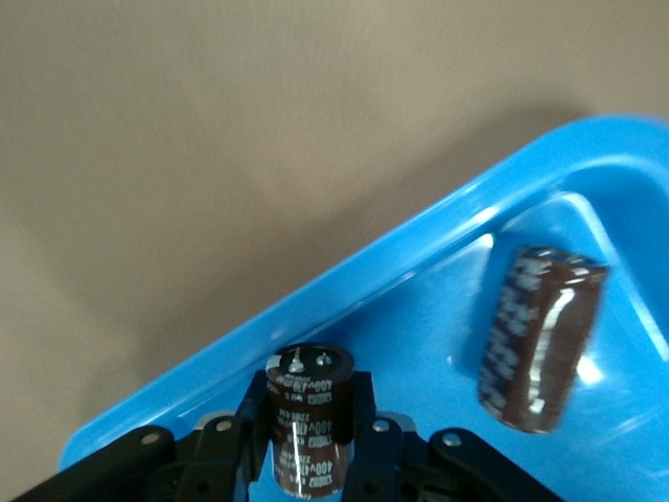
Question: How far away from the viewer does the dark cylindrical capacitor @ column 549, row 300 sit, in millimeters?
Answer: 129

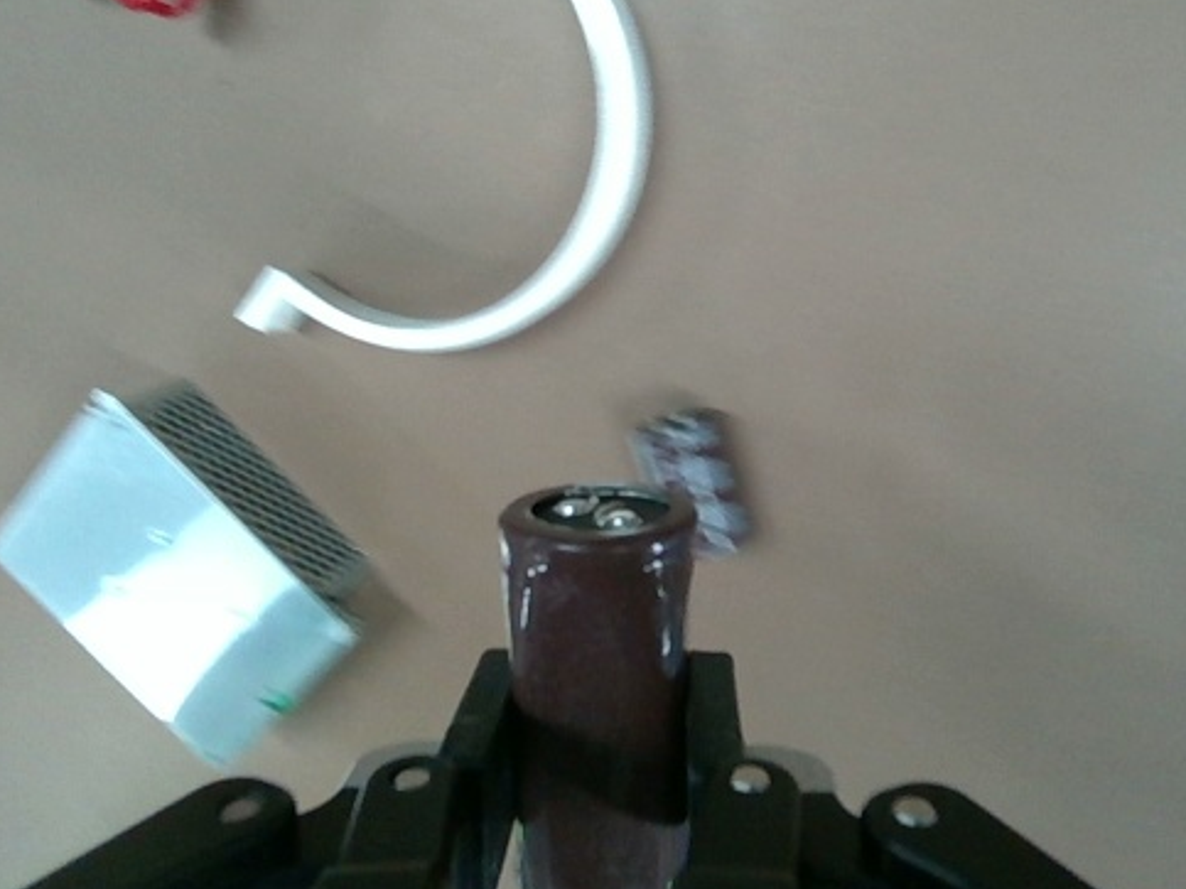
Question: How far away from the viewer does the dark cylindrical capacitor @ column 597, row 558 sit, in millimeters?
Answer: 137

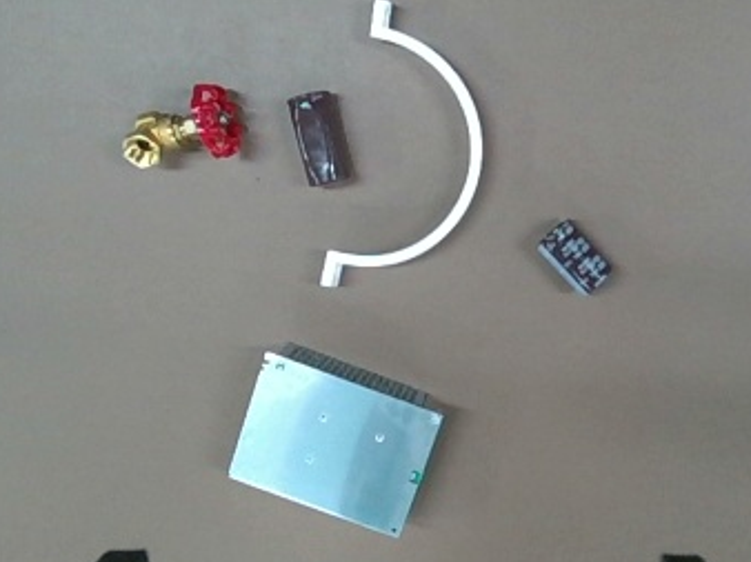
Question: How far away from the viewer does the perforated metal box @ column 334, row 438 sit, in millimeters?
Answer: 604

